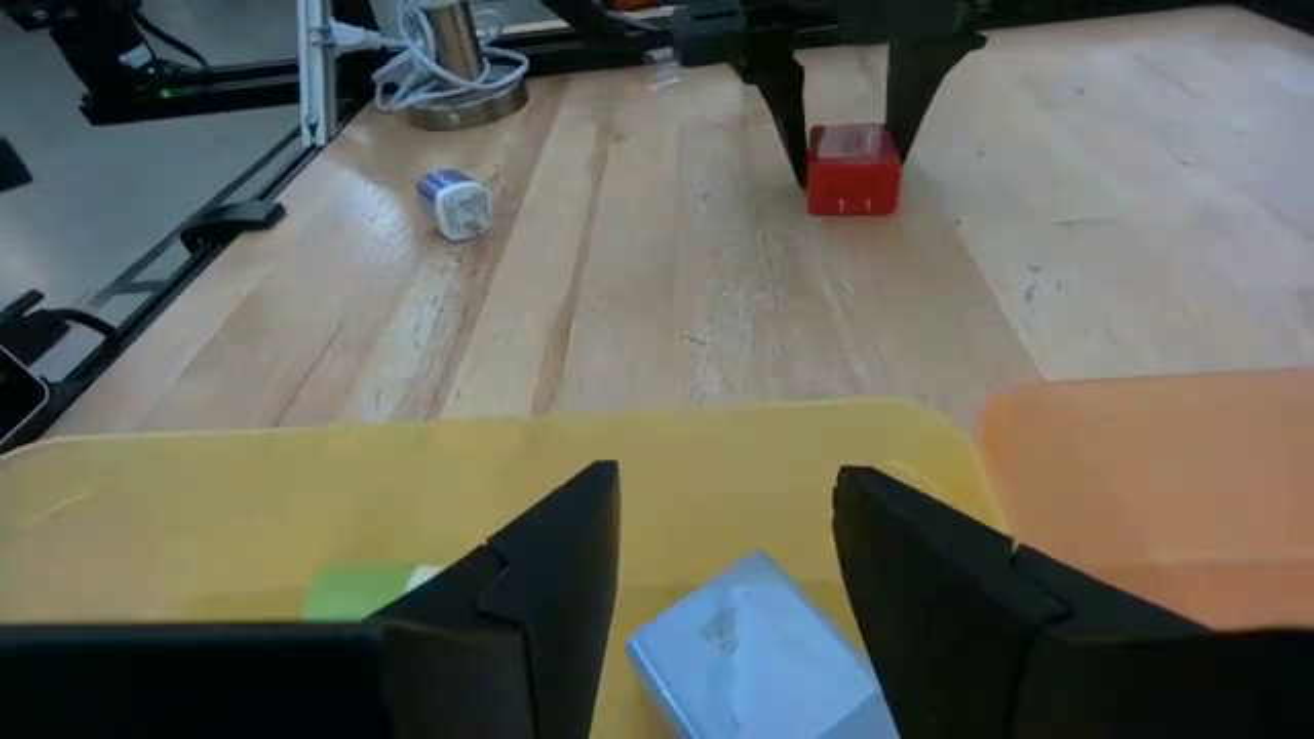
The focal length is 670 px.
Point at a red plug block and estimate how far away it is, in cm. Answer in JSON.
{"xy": [855, 167], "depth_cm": 33.3}
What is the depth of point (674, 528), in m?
0.187
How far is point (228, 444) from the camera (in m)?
0.177
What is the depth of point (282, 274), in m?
0.366
